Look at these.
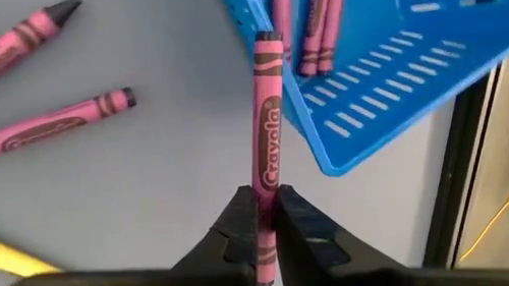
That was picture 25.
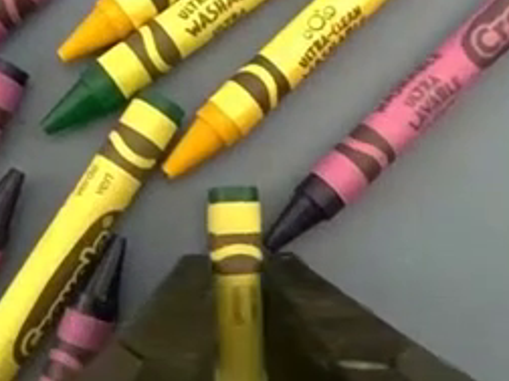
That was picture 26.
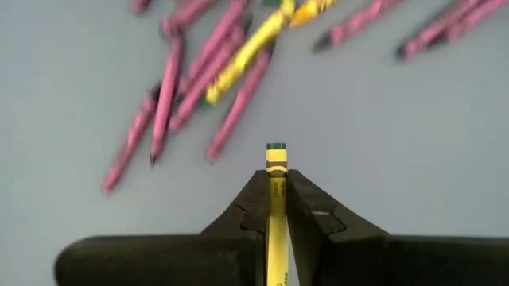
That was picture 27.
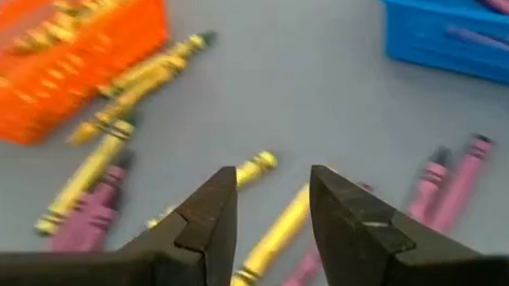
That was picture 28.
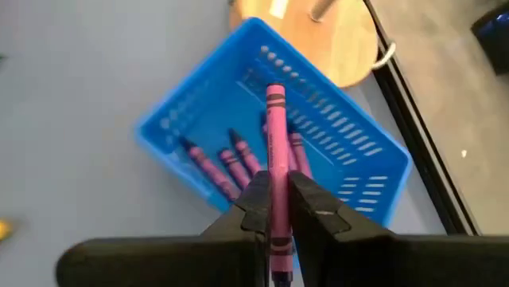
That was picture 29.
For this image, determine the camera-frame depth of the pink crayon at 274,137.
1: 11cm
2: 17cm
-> 1
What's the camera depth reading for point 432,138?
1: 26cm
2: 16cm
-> 1
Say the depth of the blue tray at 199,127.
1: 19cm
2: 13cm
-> 1
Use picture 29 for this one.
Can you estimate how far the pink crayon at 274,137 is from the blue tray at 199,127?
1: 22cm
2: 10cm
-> 2
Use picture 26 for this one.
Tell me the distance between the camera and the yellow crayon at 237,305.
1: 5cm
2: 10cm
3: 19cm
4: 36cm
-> 2
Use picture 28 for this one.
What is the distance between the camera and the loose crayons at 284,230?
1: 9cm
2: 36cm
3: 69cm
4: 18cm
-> 4
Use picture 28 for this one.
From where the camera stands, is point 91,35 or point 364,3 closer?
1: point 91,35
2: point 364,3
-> 1
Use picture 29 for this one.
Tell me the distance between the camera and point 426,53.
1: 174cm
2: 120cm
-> 1
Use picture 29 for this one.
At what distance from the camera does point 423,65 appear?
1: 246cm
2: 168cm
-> 2
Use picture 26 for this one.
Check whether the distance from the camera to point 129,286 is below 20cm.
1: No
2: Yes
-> 2
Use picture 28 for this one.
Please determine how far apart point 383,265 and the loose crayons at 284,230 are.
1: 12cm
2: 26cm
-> 1
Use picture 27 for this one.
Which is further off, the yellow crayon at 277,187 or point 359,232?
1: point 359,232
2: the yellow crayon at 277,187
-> 2
